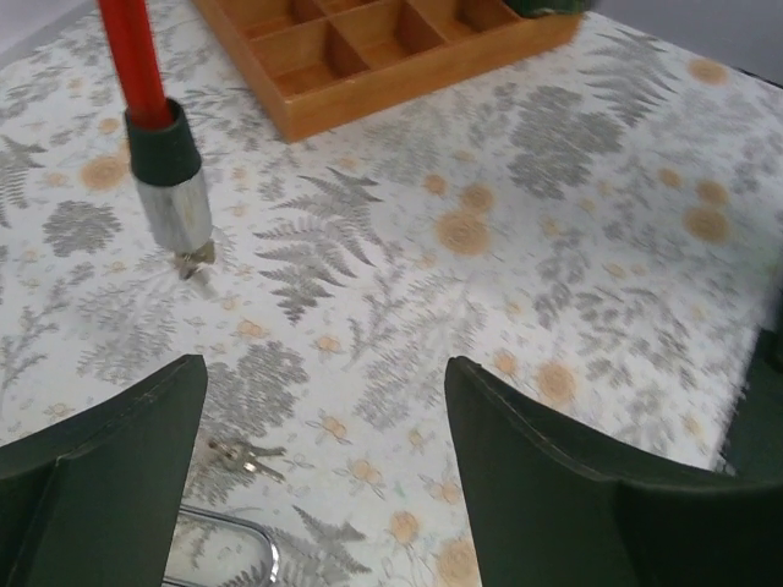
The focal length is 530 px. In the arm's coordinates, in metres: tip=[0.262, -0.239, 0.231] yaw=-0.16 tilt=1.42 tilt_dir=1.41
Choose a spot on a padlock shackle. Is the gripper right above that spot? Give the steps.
Padlock shackle: pixel (234, 550)
Going straight down, the gripper lands at: (318, 506)
Error right in the picture ~ -0.052 m
Error up in the picture ~ -0.026 m
Picture right, in the arm's axes = (cos(yaw), sin(yaw)) = (cos(-0.16), sin(-0.16)) = (0.987, -0.159)
Picture up, in the arm's axes = (-sin(yaw), cos(yaw)) = (0.159, 0.987)
Move = error right * picture right + error up * picture up = -0.052 * (0.987, -0.159) + (-0.026) * (0.159, 0.987) = (-0.055, -0.017) m
Goal = tip + move = (0.262, -0.239) + (-0.055, -0.017) = (0.207, -0.256) m
Length of the move = sqrt((-0.055)**2 + (-0.017)**2) = 0.058 m
Lined up (within 0.02 m)? 0.058 >= 0.02, so no
